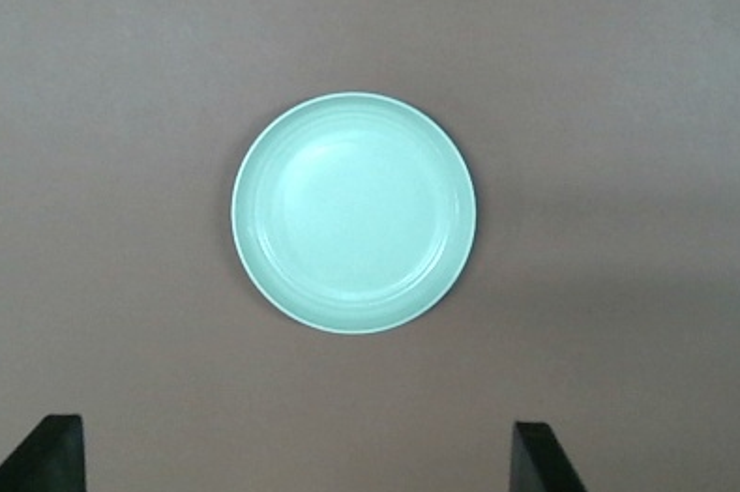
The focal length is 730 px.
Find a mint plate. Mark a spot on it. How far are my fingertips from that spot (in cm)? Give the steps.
Where the fingertips would meet: at (299, 457), depth ~ 16.4 cm
Mint plate: at (356, 214), depth ~ 61.2 cm
Forward = object depth - fingertip depth = 61.2 - 16.4 = 44.8 cm
Right of the fingertips ~ 2.0 cm
Down from the fingertips ~ -3.6 cm
Straight-line distance = sqrt(forward**2 + right**2 + down**2) = sqrt(44.8**2 + 2.0**2 + (-3.6)**2) = 45.0 cm
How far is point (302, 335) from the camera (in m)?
0.63
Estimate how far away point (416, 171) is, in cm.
60.7
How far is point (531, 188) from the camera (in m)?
0.61
